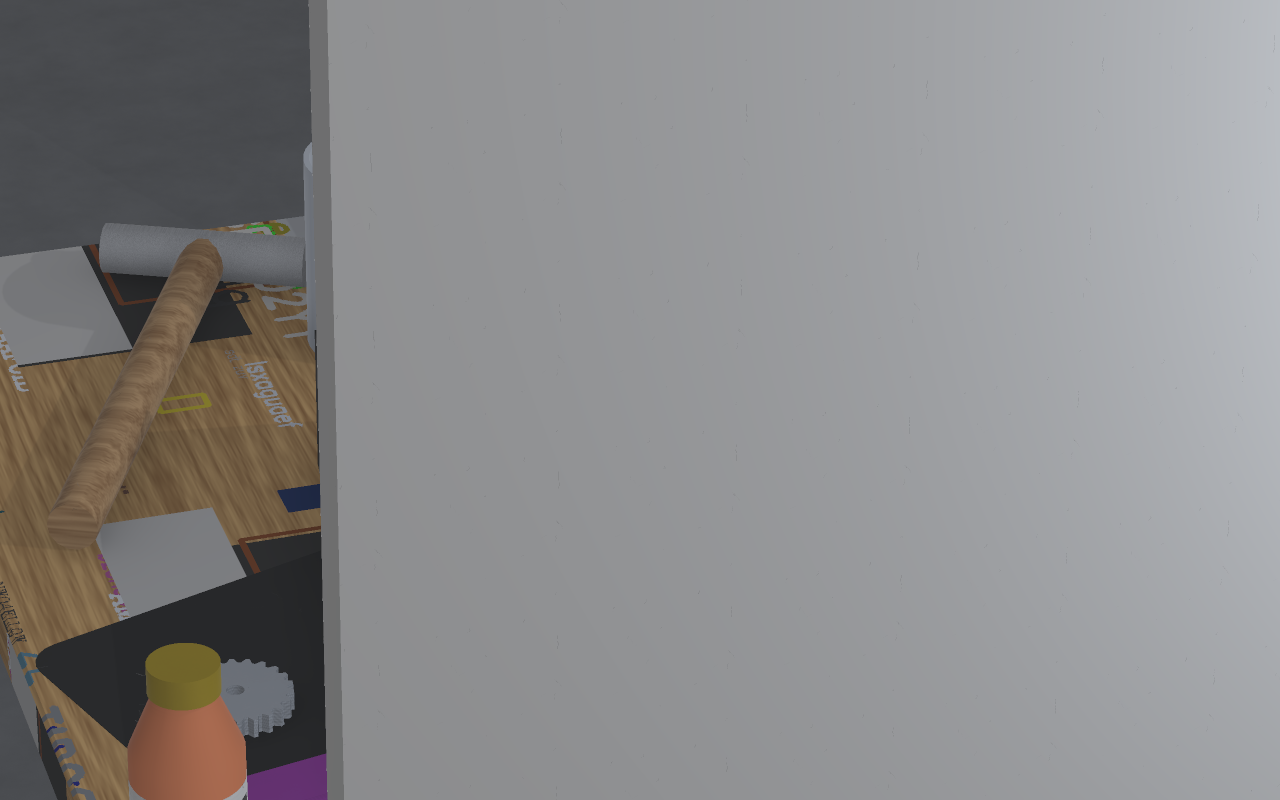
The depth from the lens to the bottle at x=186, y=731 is 5.6 feet.
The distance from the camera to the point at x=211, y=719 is 5.6 feet.
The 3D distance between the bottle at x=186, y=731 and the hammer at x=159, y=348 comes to 1.6 feet.
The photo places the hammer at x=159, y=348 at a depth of 7.1 feet.
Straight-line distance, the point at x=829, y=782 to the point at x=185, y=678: 1.4 feet.
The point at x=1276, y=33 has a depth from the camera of 4.2 feet.
